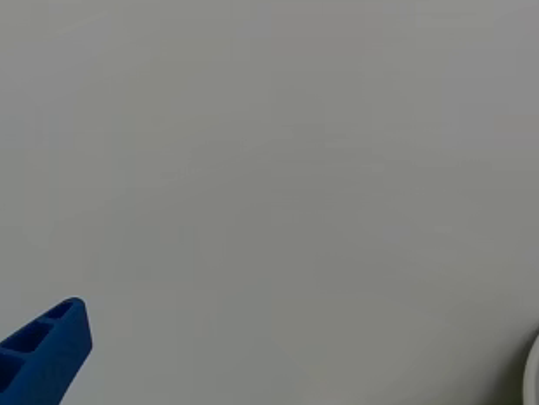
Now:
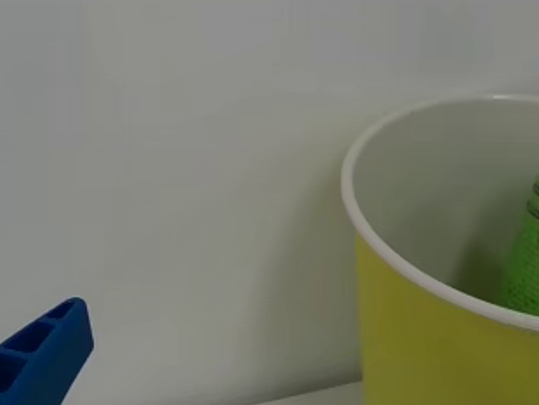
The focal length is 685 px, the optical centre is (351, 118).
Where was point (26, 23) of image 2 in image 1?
out of view
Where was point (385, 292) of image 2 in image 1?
out of view
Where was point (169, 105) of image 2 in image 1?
out of view
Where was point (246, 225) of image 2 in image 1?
out of view
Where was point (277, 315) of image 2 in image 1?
out of view
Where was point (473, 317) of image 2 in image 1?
out of view
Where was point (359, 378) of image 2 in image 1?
out of view
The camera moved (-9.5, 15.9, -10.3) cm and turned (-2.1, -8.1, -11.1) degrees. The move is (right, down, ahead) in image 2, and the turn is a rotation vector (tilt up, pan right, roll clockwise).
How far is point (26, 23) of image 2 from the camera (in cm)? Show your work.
In image 1: out of view, so can't triangulate
Depth ≈ 35.1 cm
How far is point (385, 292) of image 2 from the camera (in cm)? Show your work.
In image 1: out of view, so can't triangulate
Depth ≈ 32.7 cm
